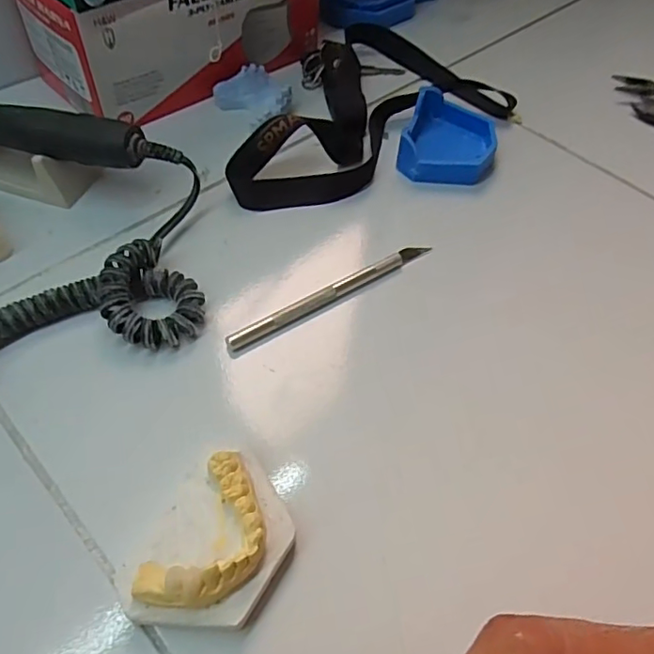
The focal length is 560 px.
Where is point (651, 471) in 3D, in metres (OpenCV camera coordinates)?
(0.243, 0.108, 0.416)

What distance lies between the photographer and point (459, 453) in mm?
513

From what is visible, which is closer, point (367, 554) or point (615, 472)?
point (615, 472)

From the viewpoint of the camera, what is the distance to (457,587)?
0.490 metres

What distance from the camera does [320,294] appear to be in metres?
0.313

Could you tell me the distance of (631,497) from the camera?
42.6 cm

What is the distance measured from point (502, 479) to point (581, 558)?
8.4cm

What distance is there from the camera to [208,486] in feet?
0.781

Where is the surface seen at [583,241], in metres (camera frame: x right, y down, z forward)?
(0.201, -0.067, 0.436)

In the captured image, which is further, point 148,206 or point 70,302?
point 148,206

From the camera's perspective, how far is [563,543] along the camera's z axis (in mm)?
456

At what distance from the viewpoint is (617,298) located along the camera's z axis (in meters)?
0.423

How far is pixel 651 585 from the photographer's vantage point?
1.349 ft

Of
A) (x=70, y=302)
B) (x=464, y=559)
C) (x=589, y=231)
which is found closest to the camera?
(x=70, y=302)

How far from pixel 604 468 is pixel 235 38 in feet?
1.416

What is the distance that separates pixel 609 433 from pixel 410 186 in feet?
0.823

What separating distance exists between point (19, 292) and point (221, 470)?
0.170m

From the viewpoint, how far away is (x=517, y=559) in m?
0.472

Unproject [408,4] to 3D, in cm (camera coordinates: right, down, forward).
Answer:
(7.4, -29.3, 50.5)

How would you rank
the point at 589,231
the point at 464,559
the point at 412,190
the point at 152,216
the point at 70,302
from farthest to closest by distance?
the point at 464,559, the point at 589,231, the point at 412,190, the point at 152,216, the point at 70,302

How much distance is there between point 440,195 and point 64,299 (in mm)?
251

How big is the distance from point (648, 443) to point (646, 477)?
1.06 inches

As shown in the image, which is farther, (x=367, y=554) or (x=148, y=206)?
(x=367, y=554)
